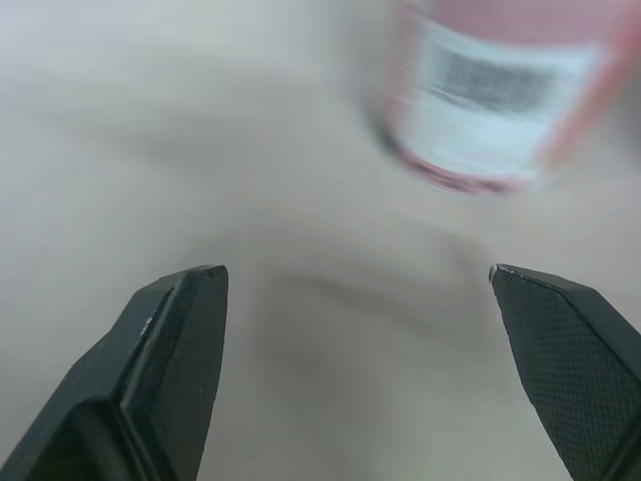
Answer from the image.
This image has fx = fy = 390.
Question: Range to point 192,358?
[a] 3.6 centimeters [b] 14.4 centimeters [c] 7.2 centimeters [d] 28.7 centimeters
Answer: [c] 7.2 centimeters

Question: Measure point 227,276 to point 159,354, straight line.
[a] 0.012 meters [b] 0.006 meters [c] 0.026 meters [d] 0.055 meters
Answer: [c] 0.026 meters

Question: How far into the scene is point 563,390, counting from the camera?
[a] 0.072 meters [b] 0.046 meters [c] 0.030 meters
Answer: [a] 0.072 meters

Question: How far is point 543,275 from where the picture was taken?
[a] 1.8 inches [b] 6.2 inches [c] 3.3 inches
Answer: [c] 3.3 inches

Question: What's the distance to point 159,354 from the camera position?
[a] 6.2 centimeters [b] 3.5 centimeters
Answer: [a] 6.2 centimeters

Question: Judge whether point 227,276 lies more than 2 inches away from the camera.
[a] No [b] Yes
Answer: [b] Yes

